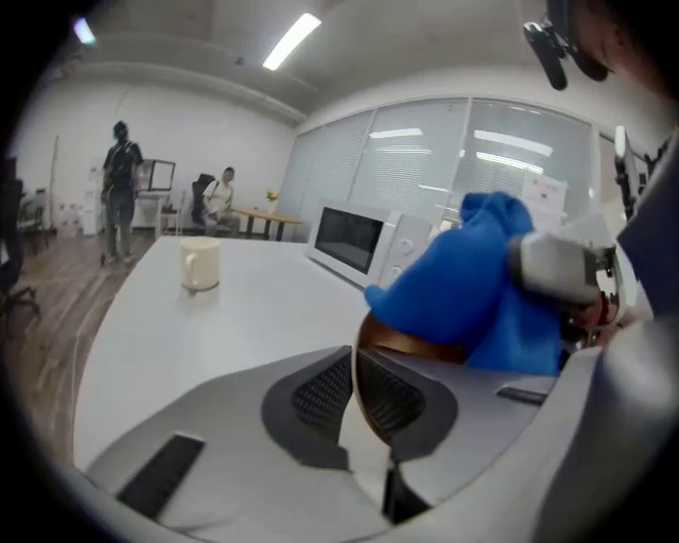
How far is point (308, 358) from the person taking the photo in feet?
0.266

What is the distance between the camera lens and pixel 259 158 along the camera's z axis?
261.5cm

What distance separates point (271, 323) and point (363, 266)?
30.5 centimetres

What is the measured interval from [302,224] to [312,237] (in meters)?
1.885

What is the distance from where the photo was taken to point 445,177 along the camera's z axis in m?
1.103

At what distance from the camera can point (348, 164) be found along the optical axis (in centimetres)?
178.2

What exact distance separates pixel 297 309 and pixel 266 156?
3.707 metres

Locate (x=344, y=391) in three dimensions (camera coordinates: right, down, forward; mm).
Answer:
(-3, 85, 93)

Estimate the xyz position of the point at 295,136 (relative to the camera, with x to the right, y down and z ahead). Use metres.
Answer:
(-1.157, -2.889, 2.843)

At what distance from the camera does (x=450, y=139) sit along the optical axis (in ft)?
3.386

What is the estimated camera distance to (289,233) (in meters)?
2.562

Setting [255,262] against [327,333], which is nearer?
[327,333]

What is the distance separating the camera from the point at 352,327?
0.321 metres

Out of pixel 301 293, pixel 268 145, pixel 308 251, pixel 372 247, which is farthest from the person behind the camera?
pixel 268 145

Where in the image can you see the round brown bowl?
(408, 343)

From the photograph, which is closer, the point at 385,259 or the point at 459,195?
the point at 385,259

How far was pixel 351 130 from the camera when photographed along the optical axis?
5.828ft

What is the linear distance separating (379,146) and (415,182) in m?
0.675
